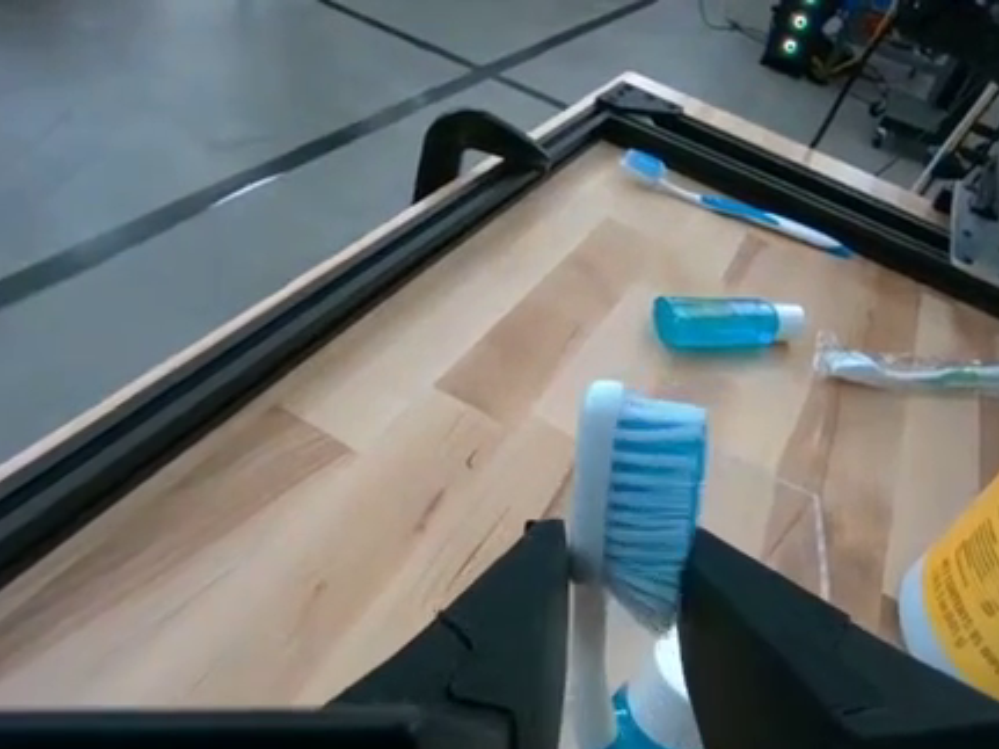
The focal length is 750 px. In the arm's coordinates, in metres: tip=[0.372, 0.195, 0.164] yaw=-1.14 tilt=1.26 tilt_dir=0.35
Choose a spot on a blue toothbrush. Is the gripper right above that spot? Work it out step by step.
Blue toothbrush: pixel (645, 492)
Going straight down, the gripper lands at: (623, 555)
Gap right in the picture ≈ -0.001 m
Gap up in the picture ≈ 0.000 m
Picture right, in the arm's axes = (cos(yaw), sin(yaw)) = (cos(-1.14), sin(-1.14)) = (0.418, -0.909)
Picture up, in the arm's axes = (-sin(yaw), cos(yaw)) = (0.909, 0.418)
Move = gap right × picture right + gap up × picture up = -0.001 × (0.418, -0.909) + 0.000 × (0.909, 0.418) = (0.000, 0.001) m
Goal = tip + move = (0.372, 0.195) + (0.000, 0.001) = (0.372, 0.196) m
Distance to move = √(0.000² + 0.001²) = 0.001 m
Lined up (within 0.02 m)? 0.001 < 0.02, so yes
